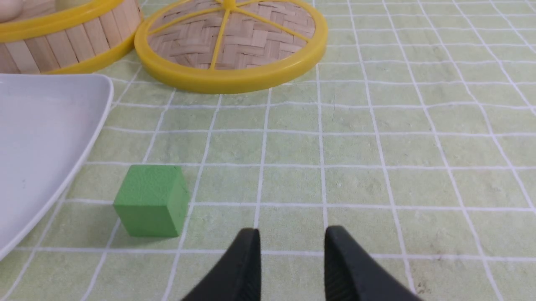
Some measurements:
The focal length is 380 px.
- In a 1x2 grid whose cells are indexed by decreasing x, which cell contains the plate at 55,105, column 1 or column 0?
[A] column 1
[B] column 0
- [A] column 1
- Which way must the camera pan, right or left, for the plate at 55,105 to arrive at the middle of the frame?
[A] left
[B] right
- [A] left
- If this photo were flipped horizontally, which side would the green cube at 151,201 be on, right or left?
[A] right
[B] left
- [A] right
